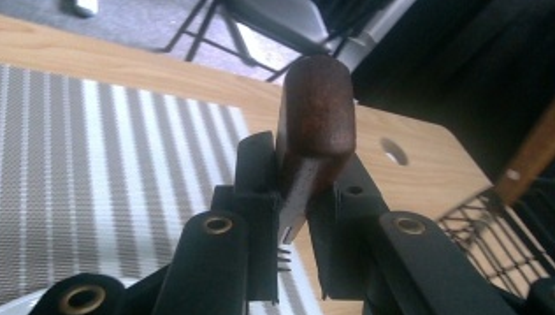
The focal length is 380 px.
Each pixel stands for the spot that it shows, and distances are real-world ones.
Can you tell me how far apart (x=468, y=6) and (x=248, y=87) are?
126.1 cm

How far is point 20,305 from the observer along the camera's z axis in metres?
0.159

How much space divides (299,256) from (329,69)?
246mm

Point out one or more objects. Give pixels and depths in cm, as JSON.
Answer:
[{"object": "handle", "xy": [313, 115], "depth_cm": 7.2}]

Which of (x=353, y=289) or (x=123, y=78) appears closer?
(x=353, y=289)

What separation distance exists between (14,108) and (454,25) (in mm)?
1505

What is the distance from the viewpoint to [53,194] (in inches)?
8.62

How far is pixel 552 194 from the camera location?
1.269 metres

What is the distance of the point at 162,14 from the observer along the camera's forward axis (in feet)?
5.209

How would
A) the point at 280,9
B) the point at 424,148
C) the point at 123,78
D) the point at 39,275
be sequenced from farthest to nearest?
1. the point at 280,9
2. the point at 424,148
3. the point at 123,78
4. the point at 39,275

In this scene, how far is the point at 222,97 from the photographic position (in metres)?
0.380

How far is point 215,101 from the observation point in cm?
37.1

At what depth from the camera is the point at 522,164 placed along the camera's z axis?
0.827 ft

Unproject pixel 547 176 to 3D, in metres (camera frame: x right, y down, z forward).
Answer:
(0.876, 0.062, 1.288)

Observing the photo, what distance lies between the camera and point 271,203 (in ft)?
0.262

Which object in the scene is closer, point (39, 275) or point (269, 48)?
point (39, 275)

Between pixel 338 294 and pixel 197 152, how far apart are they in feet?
0.795

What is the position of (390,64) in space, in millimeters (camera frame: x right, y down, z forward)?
(451, -374, 1551)
